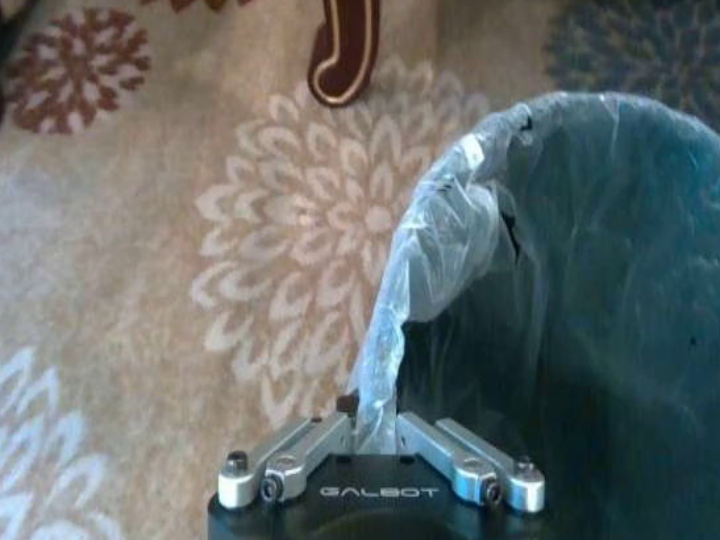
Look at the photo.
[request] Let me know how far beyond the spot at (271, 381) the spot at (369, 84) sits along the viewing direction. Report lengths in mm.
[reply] 182 millimetres
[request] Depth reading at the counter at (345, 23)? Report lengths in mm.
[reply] 530 millimetres
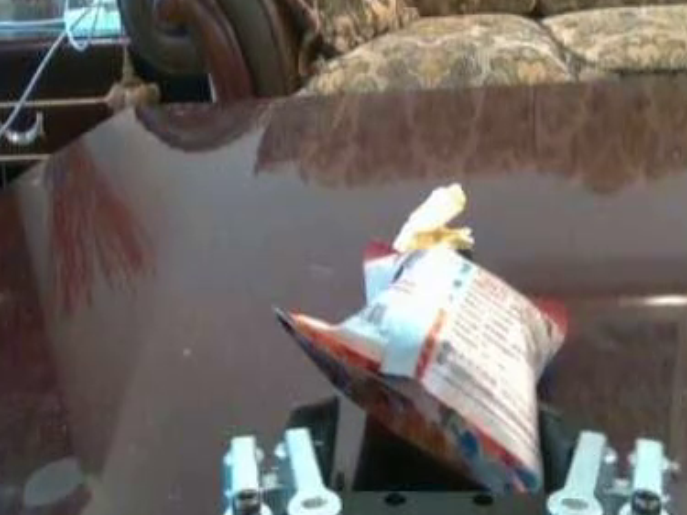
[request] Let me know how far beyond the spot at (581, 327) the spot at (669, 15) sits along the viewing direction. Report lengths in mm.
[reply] 895 millimetres
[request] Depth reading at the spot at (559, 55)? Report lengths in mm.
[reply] 1086 millimetres
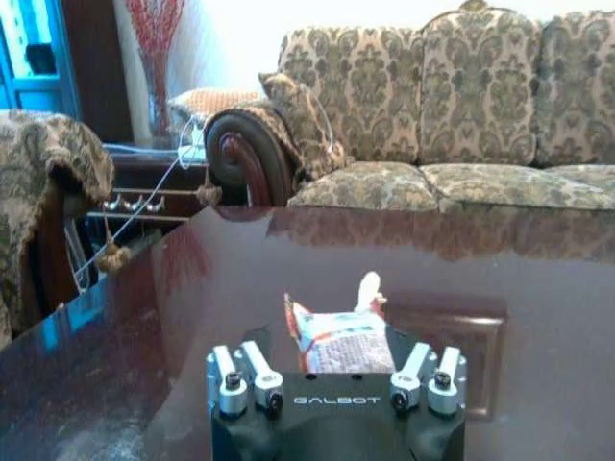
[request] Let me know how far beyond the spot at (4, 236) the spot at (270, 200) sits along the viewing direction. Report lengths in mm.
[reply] 474 millimetres
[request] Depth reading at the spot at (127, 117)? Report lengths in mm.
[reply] 2132 millimetres
